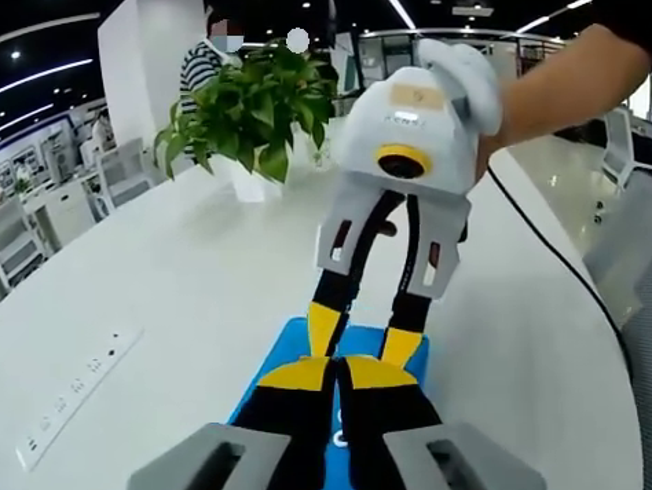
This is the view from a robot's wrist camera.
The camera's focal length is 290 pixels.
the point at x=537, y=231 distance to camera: 38 cm
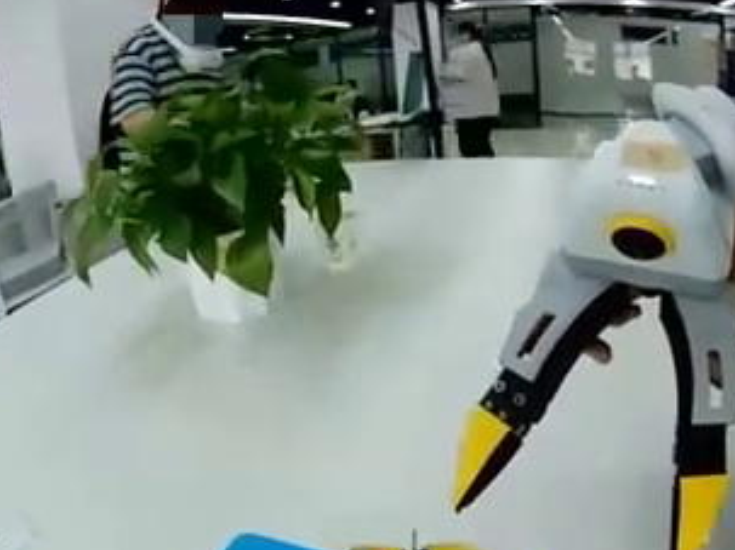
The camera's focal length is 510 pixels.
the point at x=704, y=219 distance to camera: 16 cm
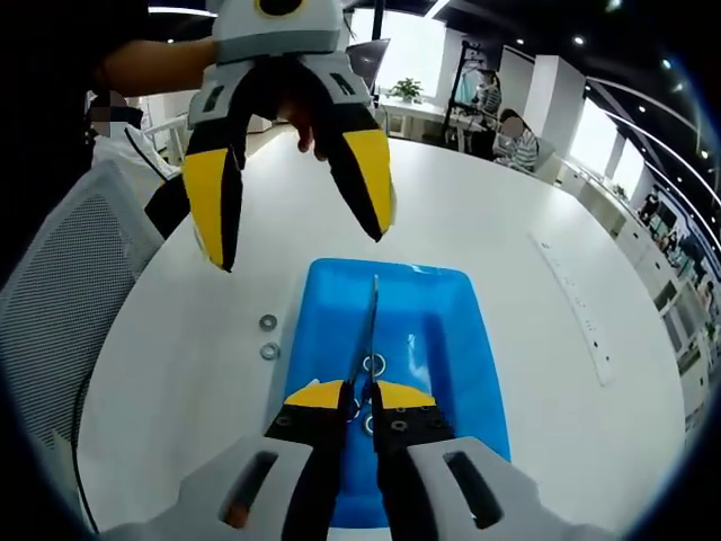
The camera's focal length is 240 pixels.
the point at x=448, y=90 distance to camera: 283 cm
